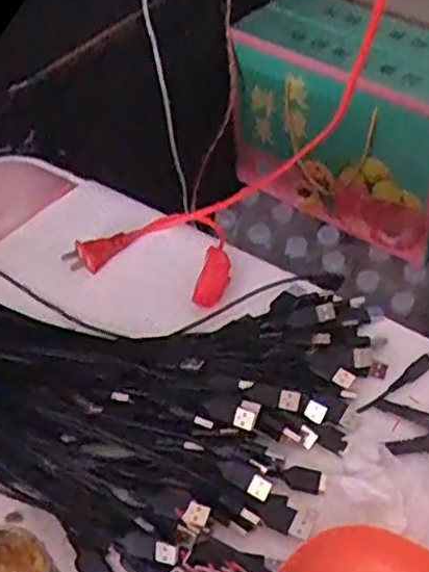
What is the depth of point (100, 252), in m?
0.554
